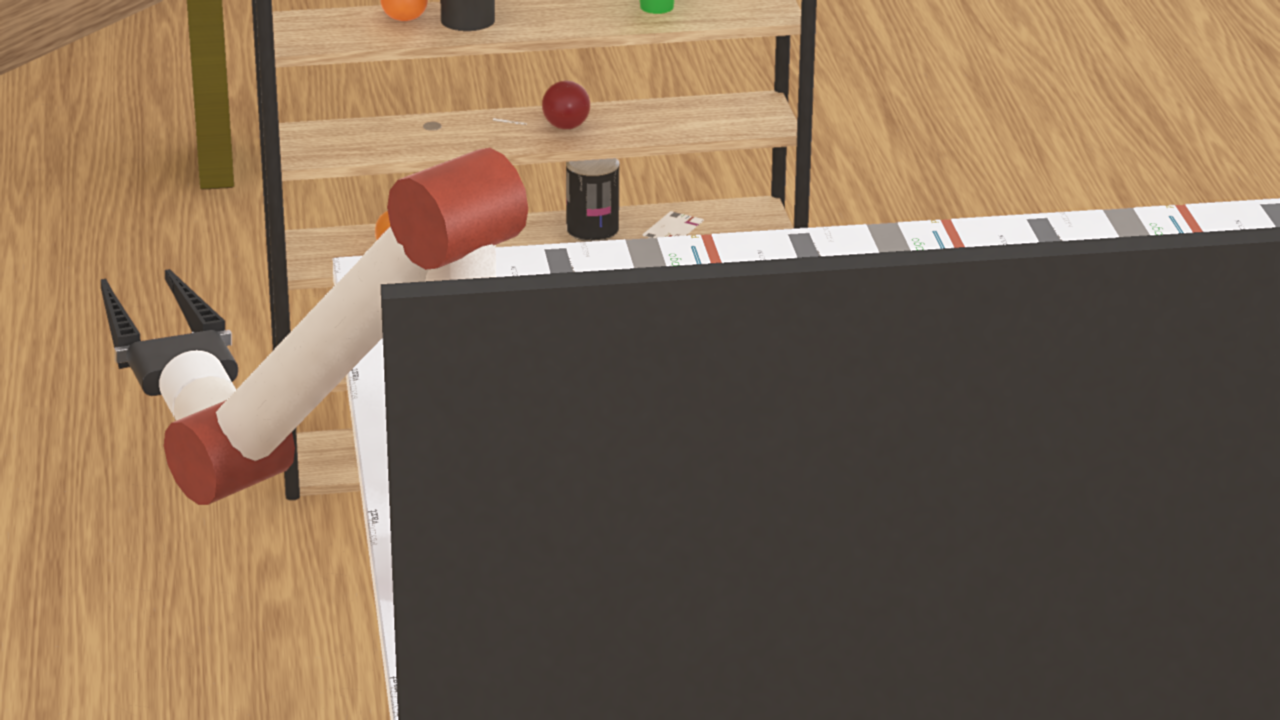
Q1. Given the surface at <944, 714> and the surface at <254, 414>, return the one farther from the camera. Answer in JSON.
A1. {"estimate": "surface at <254, 414>"}

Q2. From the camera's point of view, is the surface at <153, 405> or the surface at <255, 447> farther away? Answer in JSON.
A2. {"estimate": "surface at <153, 405>"}

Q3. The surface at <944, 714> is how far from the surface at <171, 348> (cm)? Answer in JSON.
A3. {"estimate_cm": 87}

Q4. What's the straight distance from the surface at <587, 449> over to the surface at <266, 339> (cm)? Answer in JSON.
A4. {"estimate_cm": 281}

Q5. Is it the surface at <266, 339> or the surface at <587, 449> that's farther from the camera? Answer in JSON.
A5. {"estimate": "surface at <266, 339>"}

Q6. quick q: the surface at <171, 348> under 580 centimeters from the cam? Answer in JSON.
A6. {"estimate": true}

